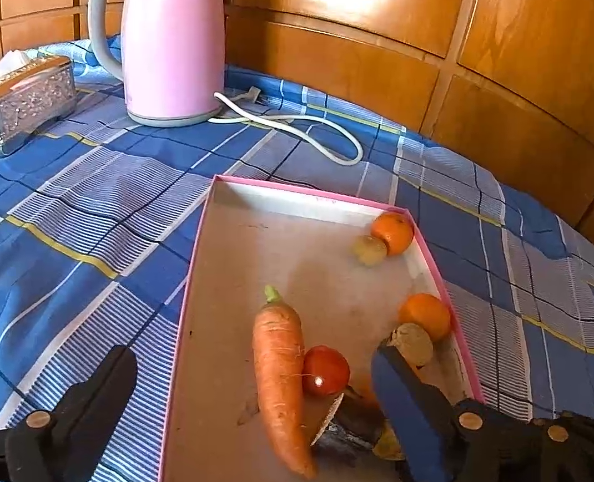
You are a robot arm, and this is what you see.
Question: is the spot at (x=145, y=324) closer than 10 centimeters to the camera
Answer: No

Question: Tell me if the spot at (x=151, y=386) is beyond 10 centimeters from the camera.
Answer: Yes

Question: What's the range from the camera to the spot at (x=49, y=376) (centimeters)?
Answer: 14.9 centimeters

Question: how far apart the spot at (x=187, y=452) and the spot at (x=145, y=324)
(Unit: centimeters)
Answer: 9.1 centimeters

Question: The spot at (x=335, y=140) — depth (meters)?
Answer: 0.463 meters

